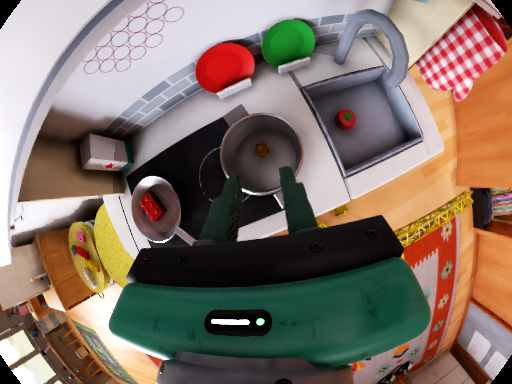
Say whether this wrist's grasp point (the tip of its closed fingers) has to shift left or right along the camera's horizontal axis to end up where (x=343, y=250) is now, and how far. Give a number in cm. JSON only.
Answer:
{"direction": "right", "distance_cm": 2.5}

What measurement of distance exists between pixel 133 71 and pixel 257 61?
0.677 ft

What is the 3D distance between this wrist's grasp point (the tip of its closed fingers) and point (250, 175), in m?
0.13

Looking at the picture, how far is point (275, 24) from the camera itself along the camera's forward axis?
18.1 centimetres

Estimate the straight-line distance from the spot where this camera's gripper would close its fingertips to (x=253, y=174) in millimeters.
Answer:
126

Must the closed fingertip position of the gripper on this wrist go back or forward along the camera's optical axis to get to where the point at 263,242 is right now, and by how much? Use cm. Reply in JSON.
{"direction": "back", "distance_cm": 8.8}

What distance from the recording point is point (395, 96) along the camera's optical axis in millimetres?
255

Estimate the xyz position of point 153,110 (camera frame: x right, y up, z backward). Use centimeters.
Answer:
(-18.9, 15.0, -27.7)

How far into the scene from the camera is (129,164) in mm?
306

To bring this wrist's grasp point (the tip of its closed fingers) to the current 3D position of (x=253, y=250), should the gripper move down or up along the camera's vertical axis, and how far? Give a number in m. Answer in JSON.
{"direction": "down", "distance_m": 0.029}

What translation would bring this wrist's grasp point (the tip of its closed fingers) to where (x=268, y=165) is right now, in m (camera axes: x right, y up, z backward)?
(0.015, 0.031, -0.121)

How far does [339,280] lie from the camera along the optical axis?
0.04 meters

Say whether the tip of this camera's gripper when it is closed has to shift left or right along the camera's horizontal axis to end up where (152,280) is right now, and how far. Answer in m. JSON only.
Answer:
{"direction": "left", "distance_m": 0.044}

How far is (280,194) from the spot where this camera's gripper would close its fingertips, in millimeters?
75

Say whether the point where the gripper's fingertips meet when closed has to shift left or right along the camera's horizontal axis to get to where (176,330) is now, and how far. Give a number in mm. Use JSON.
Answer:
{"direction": "left", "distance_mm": 27}

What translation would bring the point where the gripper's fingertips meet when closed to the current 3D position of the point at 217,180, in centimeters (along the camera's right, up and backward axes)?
(-6.6, 1.0, -13.6)

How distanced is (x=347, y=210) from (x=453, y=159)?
0.91 m

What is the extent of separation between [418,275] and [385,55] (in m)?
1.20

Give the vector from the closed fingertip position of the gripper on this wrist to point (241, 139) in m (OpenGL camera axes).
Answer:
(-0.026, 0.072, -0.121)

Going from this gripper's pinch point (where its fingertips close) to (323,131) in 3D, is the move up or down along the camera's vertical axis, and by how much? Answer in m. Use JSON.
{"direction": "up", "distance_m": 0.088}
